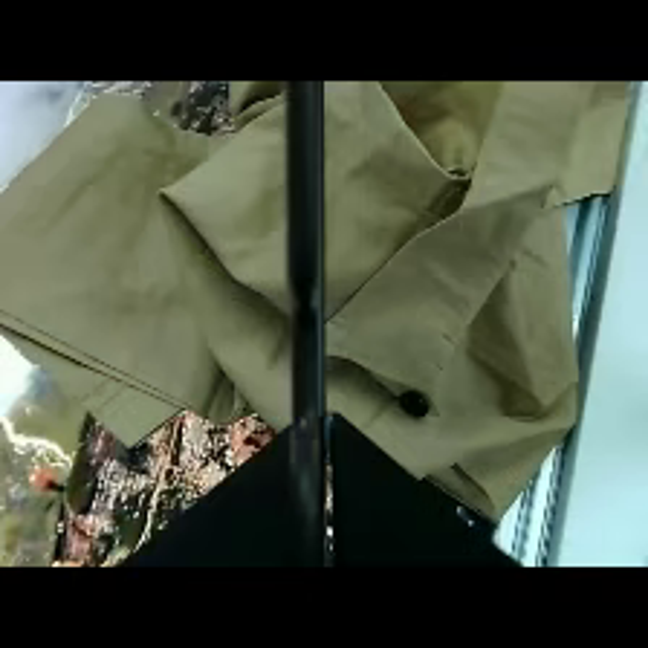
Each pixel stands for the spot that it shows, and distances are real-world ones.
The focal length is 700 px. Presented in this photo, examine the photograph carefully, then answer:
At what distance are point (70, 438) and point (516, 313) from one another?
0.944ft

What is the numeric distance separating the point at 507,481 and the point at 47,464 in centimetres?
29.2

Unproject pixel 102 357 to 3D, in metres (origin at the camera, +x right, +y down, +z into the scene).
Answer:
(-0.123, 0.014, 0.428)

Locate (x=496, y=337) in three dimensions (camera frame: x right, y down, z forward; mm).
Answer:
(126, 1, 454)

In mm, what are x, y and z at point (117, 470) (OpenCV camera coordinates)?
(-112, 82, 420)

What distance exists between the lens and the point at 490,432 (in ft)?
1.48

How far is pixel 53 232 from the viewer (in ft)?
1.48

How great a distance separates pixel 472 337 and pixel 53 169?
0.983 feet

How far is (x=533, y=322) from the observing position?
0.46 meters

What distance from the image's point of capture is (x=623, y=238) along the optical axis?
533 millimetres

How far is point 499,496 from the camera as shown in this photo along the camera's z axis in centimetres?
45.4

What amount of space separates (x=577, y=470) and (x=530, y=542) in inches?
2.40

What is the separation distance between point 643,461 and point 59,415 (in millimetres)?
393

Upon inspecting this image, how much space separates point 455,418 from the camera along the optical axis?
0.44 meters

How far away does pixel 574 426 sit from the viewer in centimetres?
48.4

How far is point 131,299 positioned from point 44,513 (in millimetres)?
139

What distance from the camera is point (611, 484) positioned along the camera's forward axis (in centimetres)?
47.6

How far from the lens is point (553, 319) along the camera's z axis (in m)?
0.47
